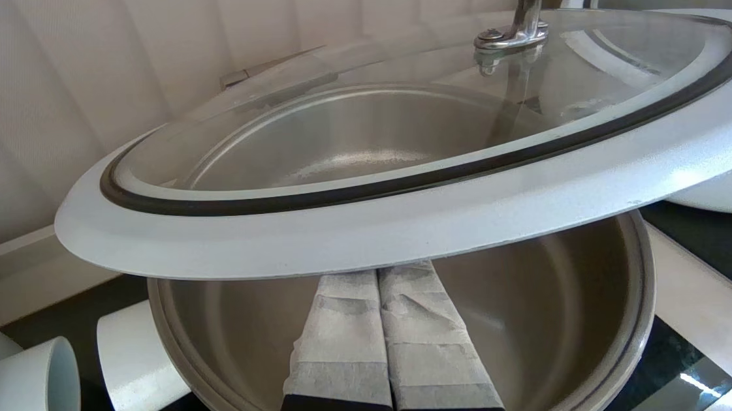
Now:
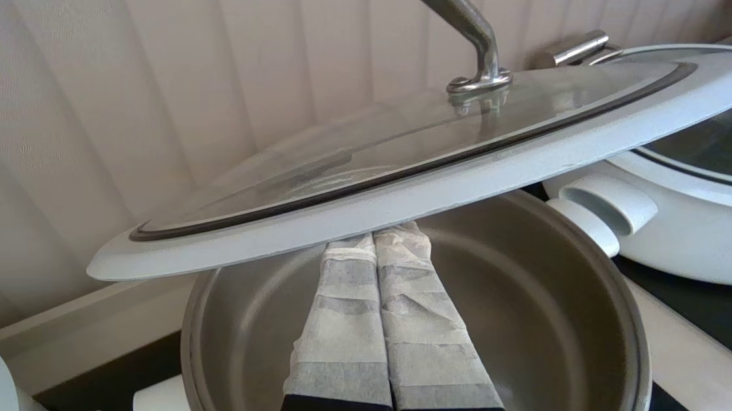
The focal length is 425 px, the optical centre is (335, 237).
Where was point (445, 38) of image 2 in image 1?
out of view
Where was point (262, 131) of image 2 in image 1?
[240, 45]
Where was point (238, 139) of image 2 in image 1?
[212, 53]
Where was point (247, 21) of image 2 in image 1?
out of view
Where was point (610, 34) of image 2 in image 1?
out of view
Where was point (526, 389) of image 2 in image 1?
[520, 317]
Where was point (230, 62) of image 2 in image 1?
out of view
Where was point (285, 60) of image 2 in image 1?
out of view
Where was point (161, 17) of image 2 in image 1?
out of view
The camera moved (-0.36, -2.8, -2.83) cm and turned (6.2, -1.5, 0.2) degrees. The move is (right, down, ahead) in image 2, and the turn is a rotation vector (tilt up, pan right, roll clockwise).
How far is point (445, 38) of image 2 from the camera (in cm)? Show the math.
In image 1: out of view, so can't triangulate
Depth: about 51.0 cm
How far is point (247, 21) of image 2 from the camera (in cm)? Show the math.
In image 1: out of view, so can't triangulate
Depth: about 40.6 cm
